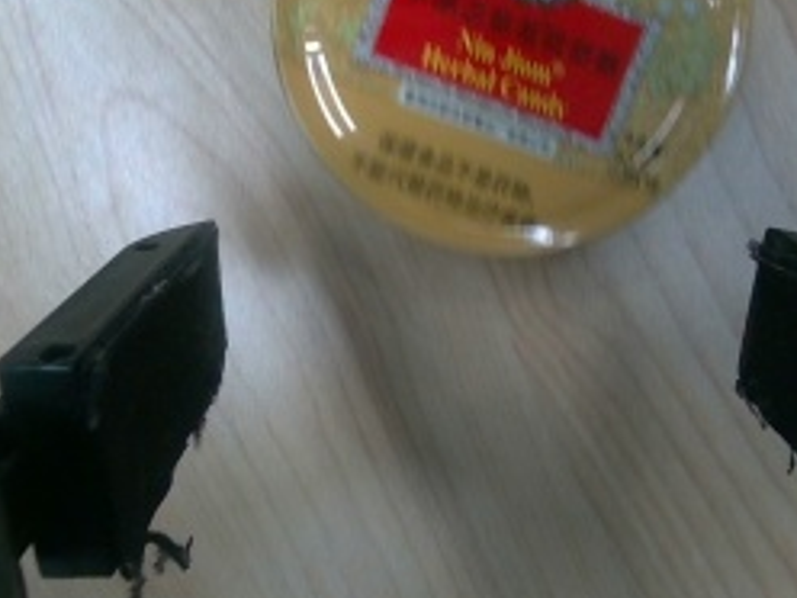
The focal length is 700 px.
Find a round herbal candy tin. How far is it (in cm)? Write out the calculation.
Location: (512, 24)
Edges: (277, 51), (740, 51)
Apparent size = 740 - 277 = 463 px
Physical size ≈ 6.8 cm
Distance = focal length × physical size / apparent size = 700 × 6.8 / 463 = 10.3 cm
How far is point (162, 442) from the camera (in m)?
0.079
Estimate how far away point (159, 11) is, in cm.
12.0
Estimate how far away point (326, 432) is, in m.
0.136
